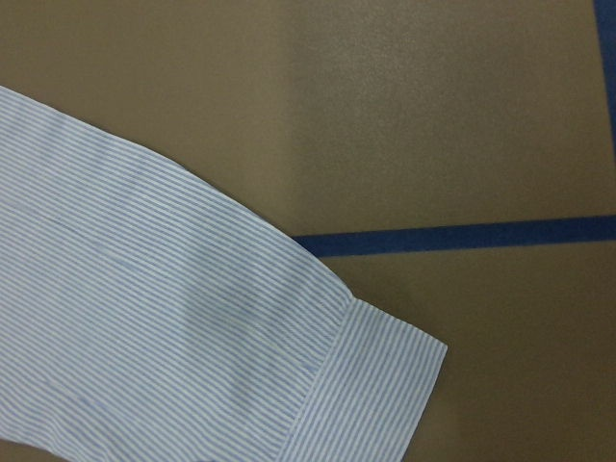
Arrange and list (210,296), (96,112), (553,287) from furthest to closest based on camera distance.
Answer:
(96,112), (210,296), (553,287)

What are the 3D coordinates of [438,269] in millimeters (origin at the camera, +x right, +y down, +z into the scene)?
(54, 16, 185)

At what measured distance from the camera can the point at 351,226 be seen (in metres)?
0.19

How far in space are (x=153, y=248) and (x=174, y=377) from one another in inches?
2.33

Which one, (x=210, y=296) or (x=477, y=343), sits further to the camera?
(x=210, y=296)

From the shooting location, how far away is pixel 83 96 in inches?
8.90

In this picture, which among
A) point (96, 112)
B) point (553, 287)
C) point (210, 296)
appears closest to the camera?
point (553, 287)

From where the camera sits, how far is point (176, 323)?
20.2cm

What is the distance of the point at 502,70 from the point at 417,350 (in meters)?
0.12

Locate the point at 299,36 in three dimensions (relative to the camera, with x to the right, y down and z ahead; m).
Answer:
(-0.004, -0.091, 0.209)

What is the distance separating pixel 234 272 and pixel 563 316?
0.447 ft

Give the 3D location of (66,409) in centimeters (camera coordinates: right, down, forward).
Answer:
(-11.1, 8.3, 20.3)

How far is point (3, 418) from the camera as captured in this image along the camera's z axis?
21.0 cm

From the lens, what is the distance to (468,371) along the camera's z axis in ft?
0.58

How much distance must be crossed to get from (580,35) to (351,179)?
0.371ft

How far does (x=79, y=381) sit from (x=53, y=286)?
0.155ft

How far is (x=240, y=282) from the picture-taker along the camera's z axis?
0.651 feet

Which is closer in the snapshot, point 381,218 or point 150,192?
point 381,218

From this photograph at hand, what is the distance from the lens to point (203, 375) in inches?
7.67

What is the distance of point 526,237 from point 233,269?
125 mm

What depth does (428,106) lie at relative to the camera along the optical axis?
194 millimetres

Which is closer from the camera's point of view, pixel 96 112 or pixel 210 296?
pixel 210 296

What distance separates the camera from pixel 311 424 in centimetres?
18.4
